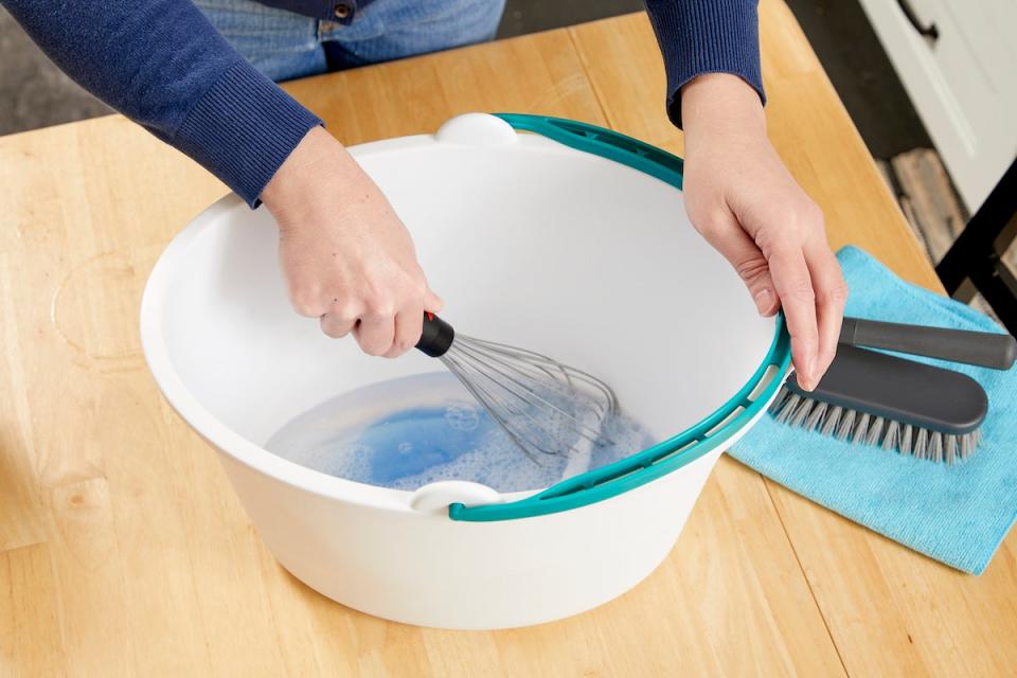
### Before the grasp: does the whisk fit within a 7 centimetres grip aperture? Reply YES or NO.
YES

### Please determine how far apart the ribbed sweater cuff at x=244, y=129 and the whisk at x=524, y=391 are. (in cm)
29.9 centimetres

### When you look at this photo, can you tell me which of the two, the ribbed sweater cuff at x=244, y=129 or the whisk, is positioned farther away from the camera that took it?
the whisk

